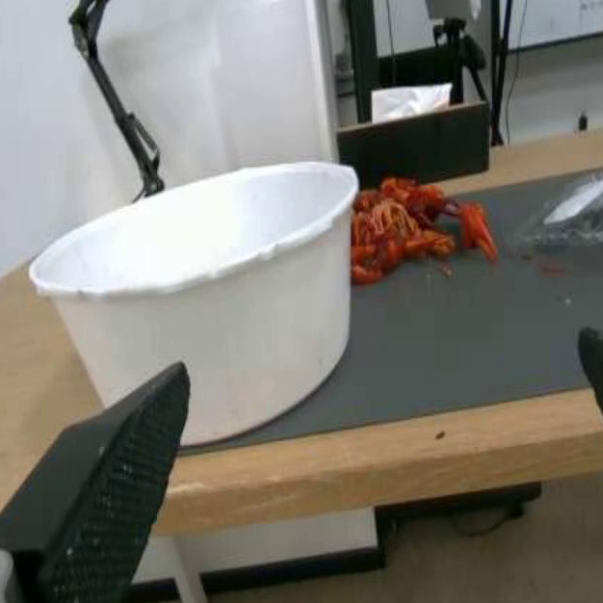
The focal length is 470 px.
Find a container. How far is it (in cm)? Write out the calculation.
Position in the image: (266, 304)
Edges: (82, 359), (349, 253)
Size in the image = √((349 − 82)² + (359 − 253)²) = 287 px
Actual size ≈ 16.6 cm
Depth = focal length × actual size / size in the image = 470 × 16.6 / 287 = 27.2 cm
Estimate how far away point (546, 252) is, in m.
0.423
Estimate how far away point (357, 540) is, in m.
1.119
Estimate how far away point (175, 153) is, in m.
0.852
